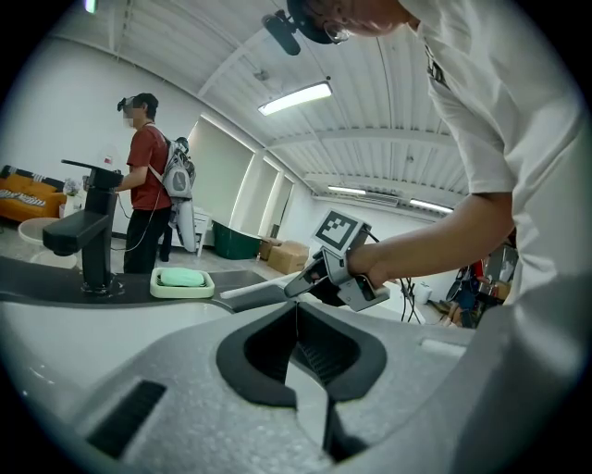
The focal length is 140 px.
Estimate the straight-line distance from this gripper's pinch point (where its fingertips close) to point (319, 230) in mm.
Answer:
137

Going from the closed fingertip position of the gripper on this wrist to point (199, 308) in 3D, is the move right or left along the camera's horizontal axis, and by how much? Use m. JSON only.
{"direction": "left", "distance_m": 0.191}

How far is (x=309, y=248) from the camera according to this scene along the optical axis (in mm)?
3591

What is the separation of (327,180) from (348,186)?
29.42 inches

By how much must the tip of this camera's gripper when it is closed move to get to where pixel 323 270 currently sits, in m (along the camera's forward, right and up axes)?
(0.115, 0.036, -0.009)

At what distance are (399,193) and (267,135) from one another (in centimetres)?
397.5

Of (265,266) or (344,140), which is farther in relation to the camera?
(265,266)

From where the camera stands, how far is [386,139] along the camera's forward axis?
68.74 inches

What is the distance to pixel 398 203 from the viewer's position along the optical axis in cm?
397.1

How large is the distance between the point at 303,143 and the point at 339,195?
2.622 meters

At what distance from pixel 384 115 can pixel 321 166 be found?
237.5cm

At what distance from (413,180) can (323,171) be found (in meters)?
2.522

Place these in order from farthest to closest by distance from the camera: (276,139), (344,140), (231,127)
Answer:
(276,139) → (231,127) → (344,140)

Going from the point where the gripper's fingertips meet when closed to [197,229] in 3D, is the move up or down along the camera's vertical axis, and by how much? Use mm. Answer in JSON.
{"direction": "up", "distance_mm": 127}

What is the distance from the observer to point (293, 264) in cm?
302.7

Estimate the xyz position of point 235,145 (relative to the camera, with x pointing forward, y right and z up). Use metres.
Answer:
(2.767, -1.414, 2.025)

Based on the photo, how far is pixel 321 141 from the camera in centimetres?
240.4

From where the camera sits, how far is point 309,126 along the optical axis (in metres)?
2.082

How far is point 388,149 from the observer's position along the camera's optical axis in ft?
7.129

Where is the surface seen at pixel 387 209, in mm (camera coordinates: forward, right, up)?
(3932, 2853, 748)

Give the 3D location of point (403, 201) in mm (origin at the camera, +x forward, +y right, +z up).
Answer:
(3703, 3360, 1006)

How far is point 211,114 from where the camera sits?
2014 mm

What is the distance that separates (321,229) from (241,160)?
141.69 inches

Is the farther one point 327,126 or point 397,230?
point 397,230

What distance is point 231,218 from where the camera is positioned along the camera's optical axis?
3.317m

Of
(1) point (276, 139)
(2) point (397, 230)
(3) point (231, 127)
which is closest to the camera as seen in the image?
(3) point (231, 127)
